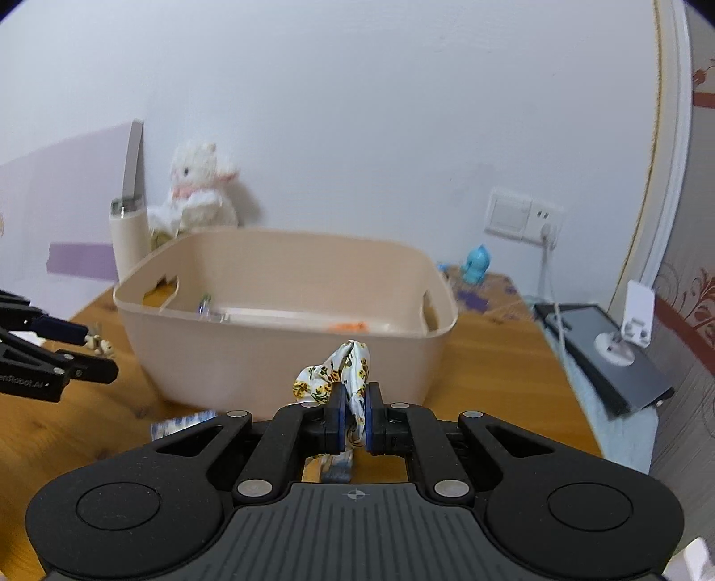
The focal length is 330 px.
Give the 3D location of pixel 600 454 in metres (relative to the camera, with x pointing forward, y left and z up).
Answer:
(0.272, -0.269, -0.156)

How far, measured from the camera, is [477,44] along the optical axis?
447 mm

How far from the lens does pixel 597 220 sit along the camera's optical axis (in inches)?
23.07

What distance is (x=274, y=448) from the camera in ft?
0.236

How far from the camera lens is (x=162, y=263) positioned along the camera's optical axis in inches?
12.73

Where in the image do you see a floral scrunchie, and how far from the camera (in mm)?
(343, 370), 138 mm

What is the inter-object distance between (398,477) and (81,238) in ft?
2.912

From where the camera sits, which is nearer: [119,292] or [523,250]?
[119,292]

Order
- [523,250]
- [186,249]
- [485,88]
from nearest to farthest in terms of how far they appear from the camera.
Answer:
[186,249]
[485,88]
[523,250]

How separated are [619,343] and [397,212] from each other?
1.757ft

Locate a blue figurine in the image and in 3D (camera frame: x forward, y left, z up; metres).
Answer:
(477, 263), at (0.592, -0.224, 0.095)

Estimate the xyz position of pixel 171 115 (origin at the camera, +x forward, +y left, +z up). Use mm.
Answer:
(562, 413, 442)

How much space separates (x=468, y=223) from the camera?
639mm

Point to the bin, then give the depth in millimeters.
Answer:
(285, 330), 219 millimeters

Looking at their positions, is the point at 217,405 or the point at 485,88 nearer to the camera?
the point at 217,405

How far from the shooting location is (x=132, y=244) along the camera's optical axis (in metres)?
0.413

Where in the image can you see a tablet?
(627,379)

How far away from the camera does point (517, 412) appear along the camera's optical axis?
0.330m

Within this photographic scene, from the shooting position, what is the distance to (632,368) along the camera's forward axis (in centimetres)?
47.1

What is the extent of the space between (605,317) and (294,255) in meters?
0.700

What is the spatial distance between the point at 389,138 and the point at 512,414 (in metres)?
0.517
